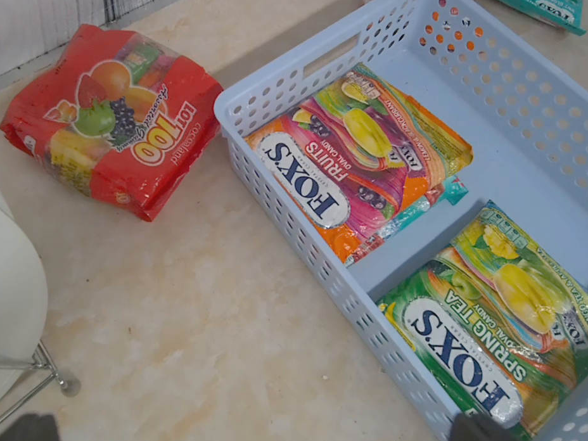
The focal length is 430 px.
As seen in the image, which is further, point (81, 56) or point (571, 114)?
point (571, 114)

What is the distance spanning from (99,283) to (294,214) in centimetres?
17.3

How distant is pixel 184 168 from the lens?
0.342m

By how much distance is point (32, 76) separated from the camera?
0.399m

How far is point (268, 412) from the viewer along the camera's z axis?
0.322 m

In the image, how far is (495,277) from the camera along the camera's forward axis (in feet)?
1.158

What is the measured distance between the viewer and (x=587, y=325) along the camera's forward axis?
35.2 cm

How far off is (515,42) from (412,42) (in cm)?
10.0

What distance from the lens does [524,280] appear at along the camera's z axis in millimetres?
354

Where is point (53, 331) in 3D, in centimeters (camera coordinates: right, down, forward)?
(-18.9, 8.1, 31.8)

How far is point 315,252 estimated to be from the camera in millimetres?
315

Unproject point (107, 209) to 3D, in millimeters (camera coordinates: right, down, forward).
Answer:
(-166, -9, 358)

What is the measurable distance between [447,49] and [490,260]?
7.44 inches

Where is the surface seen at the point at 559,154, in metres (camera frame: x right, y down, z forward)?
(0.224, -0.056, 0.396)

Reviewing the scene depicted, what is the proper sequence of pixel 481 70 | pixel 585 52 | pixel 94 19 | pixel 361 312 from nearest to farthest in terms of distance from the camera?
pixel 361 312, pixel 481 70, pixel 94 19, pixel 585 52

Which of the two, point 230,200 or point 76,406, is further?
point 230,200

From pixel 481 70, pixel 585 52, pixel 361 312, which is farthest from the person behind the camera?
pixel 585 52

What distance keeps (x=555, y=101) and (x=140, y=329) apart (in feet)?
1.236

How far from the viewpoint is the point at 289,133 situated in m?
0.348

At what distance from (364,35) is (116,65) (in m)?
0.224

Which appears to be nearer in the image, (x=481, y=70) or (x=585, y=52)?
(x=481, y=70)

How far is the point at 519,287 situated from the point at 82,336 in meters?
0.336

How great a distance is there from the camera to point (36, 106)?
333 mm
